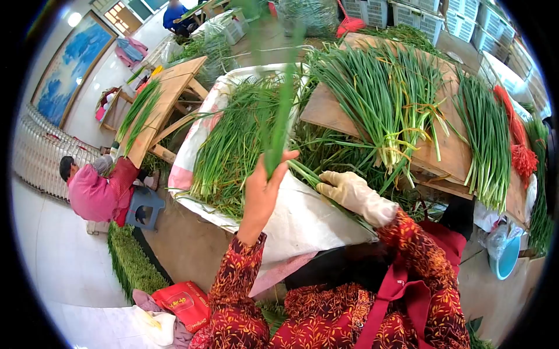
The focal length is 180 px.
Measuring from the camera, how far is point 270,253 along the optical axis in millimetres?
369

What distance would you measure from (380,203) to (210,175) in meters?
0.634

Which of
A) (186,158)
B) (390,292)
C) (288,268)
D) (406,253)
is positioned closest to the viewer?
(390,292)

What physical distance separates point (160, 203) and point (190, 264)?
53.5 centimetres

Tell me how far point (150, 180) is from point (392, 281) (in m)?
1.588

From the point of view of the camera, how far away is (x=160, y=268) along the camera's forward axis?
1.020 metres

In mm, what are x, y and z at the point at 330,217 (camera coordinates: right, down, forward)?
(99, 98, 382)

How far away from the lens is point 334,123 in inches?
15.76

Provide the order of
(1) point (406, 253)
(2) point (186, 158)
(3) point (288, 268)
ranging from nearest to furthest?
(1) point (406, 253)
(3) point (288, 268)
(2) point (186, 158)

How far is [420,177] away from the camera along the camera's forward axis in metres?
0.366

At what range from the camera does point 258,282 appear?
38.4 cm

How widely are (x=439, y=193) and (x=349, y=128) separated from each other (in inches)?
24.67

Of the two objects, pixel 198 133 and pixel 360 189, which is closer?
pixel 360 189

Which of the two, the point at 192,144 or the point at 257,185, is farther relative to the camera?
the point at 192,144

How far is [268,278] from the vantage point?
36.9 cm

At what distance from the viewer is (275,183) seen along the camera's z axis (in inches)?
10.85

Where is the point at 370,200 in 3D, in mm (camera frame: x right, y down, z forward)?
(140, 44, 270)

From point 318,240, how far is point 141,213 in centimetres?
165.6

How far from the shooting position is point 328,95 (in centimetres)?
42.1

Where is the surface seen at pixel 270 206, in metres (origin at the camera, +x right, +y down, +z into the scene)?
(-0.023, 0.051, 0.274)

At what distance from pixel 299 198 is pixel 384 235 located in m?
0.195

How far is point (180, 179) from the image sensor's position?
2.188 ft
